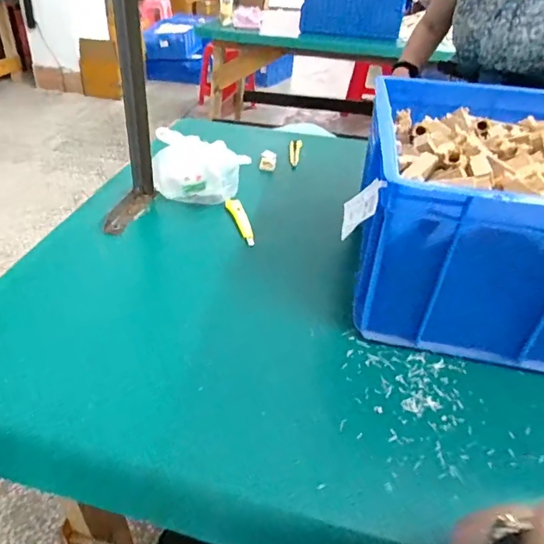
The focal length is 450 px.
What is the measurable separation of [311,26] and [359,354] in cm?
185.0

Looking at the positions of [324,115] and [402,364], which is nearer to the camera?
[402,364]

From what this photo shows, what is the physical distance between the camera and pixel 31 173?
223.6 centimetres

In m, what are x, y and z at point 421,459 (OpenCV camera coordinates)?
(0.146, 0.182, 0.479)

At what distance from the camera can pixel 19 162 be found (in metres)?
2.31

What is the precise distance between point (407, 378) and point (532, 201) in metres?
0.24

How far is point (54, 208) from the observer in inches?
78.69

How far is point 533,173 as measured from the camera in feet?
1.75

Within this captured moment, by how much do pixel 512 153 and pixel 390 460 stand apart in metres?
0.42

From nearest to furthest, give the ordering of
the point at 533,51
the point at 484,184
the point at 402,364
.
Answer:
the point at 484,184 < the point at 402,364 < the point at 533,51

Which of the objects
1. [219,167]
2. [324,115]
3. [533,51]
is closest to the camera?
[219,167]

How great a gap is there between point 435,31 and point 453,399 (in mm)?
940

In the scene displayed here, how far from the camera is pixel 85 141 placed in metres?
2.39

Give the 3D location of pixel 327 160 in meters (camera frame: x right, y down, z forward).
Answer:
(0.115, -0.239, 0.929)

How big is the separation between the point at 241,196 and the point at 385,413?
1.762 ft

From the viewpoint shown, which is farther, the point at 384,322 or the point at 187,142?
the point at 187,142

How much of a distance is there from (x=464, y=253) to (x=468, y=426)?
0.18m

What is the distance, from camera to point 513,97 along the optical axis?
71.9 cm

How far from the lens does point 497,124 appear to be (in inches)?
27.23

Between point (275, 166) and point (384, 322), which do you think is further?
point (275, 166)

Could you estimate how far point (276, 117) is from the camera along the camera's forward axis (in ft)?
9.18

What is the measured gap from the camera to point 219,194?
77.6cm

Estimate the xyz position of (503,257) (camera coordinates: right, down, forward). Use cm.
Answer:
(24.4, -1.8, 49.4)
